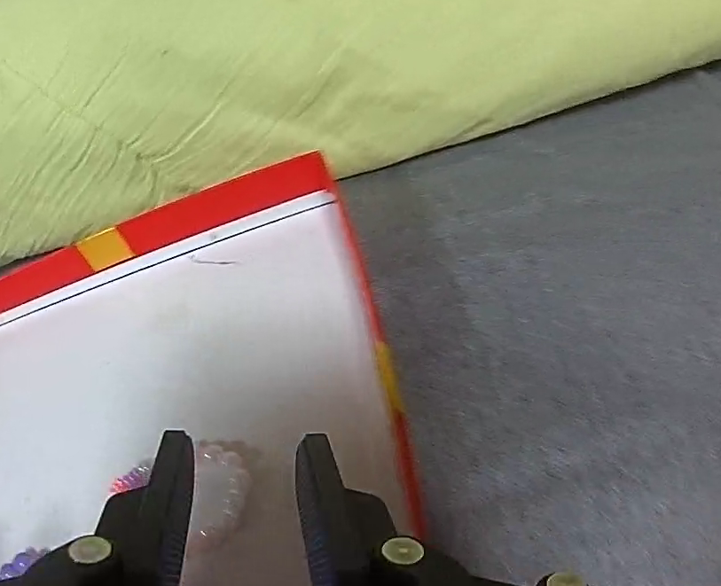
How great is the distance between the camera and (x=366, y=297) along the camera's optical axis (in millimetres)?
189

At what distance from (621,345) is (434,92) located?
14.1cm

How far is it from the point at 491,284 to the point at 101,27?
8.94 inches

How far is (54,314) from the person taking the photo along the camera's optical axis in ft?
0.881

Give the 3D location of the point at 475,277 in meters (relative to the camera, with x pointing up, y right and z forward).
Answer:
(0.007, 0.048, 0.222)

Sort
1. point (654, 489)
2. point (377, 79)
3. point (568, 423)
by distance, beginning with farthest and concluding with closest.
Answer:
point (377, 79) → point (568, 423) → point (654, 489)

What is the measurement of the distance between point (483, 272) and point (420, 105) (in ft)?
0.286

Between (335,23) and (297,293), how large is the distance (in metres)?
0.128

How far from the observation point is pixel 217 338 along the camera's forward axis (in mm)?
227

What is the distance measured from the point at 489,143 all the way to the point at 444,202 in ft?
0.160

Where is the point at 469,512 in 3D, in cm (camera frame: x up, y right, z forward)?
(-6.9, 3.8, 16.3)

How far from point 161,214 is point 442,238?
0.136 meters

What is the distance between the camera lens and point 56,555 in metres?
0.068

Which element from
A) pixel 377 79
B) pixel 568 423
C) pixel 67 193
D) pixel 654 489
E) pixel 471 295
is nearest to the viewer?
pixel 654 489

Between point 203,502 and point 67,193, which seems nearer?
point 203,502

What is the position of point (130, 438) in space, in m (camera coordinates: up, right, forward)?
(-0.061, -0.093, 0.204)

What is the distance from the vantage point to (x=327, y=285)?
231 mm

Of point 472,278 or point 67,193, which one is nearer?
point 472,278

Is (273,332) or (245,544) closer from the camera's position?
(245,544)

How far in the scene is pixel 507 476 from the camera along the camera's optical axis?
168 millimetres

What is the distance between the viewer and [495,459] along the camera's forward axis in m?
0.173

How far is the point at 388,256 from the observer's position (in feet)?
0.791

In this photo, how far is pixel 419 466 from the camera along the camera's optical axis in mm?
177
